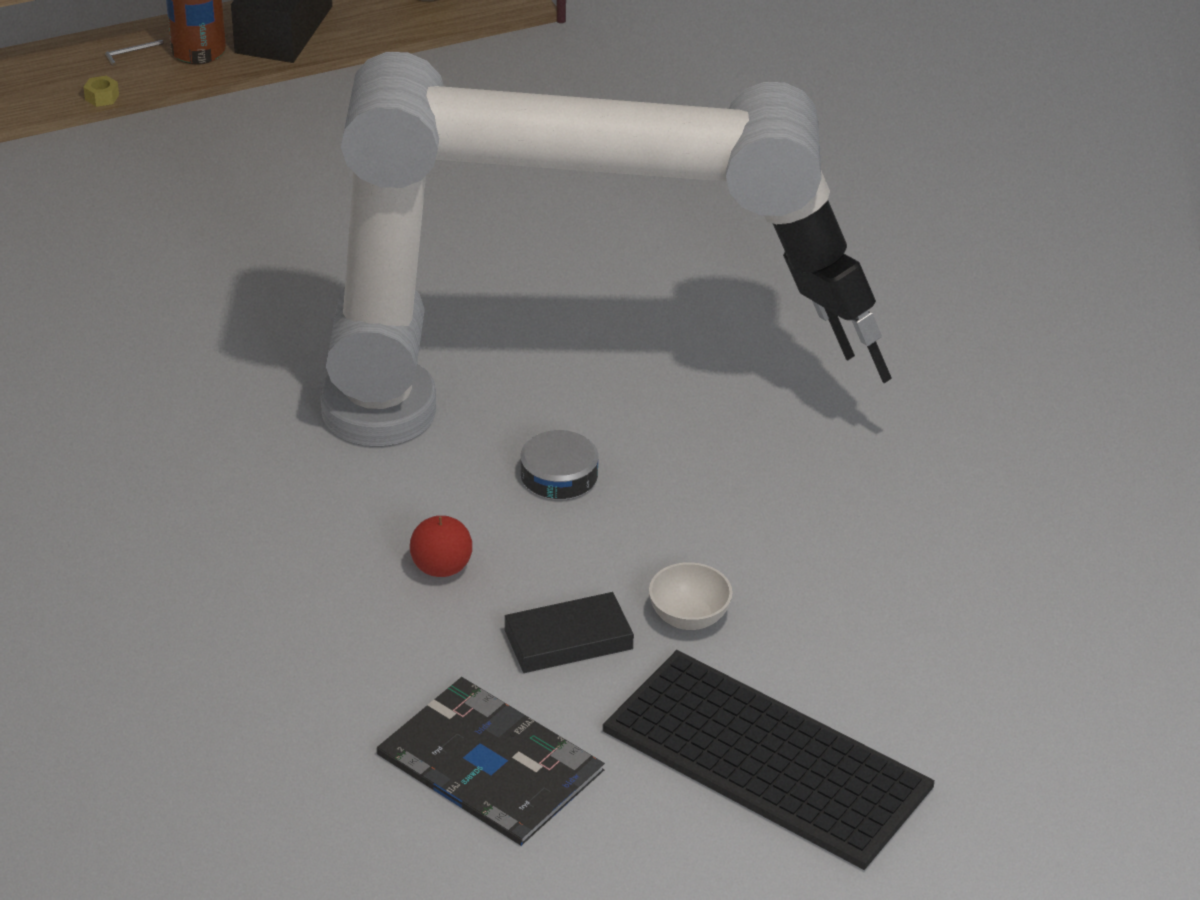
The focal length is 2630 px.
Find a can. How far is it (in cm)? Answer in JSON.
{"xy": [559, 465], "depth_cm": 284.8}
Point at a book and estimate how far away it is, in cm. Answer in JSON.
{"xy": [491, 760], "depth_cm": 254.9}
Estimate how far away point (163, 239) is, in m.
3.209
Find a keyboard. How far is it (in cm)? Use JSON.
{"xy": [770, 758], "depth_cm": 255.4}
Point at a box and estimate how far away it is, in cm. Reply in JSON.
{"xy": [568, 632], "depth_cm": 266.8}
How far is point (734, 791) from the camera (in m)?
2.520
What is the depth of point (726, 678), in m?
2.635
